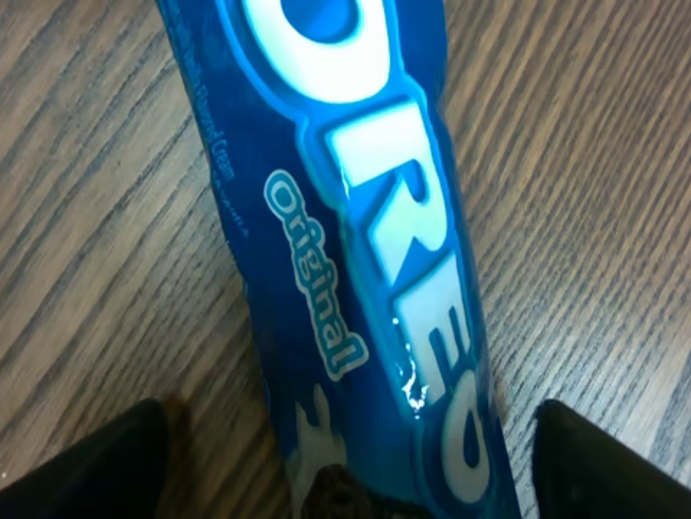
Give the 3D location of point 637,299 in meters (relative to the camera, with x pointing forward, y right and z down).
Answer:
(0.108, 0.068, 0.009)

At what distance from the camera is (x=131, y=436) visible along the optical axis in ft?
0.251

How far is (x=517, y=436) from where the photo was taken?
107 mm

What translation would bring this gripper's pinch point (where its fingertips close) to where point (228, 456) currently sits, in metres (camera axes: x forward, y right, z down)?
(0.008, -0.024, 0.010)

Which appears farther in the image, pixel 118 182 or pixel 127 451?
pixel 118 182

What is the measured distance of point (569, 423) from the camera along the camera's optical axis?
8.2 centimetres

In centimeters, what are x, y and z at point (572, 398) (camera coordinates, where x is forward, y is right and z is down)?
(10.8, 5.2, 3.2)

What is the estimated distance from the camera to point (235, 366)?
0.103 m

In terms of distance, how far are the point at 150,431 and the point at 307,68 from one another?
6.6 cm

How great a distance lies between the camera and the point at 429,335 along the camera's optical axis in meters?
0.064

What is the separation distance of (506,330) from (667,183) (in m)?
0.051

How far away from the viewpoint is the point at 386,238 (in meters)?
0.064

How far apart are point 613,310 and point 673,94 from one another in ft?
0.171

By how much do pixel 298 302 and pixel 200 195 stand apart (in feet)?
0.148

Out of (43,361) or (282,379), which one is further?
(43,361)

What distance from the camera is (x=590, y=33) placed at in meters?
0.107

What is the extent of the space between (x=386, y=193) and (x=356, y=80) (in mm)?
16

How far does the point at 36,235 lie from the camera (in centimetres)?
10.1

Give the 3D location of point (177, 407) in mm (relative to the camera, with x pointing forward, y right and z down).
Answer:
(103, -37, 33)

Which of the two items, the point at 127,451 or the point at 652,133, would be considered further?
the point at 652,133

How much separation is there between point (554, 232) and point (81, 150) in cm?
10.7

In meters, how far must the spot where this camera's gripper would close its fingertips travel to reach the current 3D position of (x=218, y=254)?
0.045

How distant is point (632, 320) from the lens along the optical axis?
0.108 m

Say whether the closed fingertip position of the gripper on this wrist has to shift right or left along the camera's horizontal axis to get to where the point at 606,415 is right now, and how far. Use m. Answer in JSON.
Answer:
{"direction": "right", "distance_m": 0.062}
